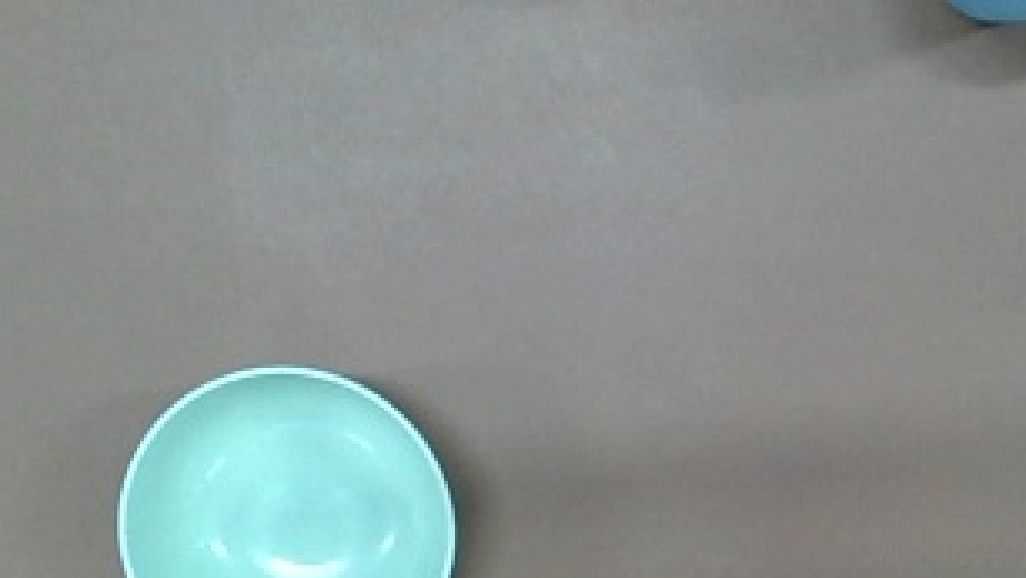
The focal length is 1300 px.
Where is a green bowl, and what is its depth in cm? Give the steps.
Location: (289, 509)
Endpoints: (118, 531), (452, 531)
Size in the image = 452 − 118 = 334 px
Actual size ≈ 13.7 cm
Depth = focal length × actual size / size in the image = 1300 × 13.7 / 334 = 53.3 cm
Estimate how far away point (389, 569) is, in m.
0.564
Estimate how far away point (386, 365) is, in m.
0.562
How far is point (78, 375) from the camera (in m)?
0.563
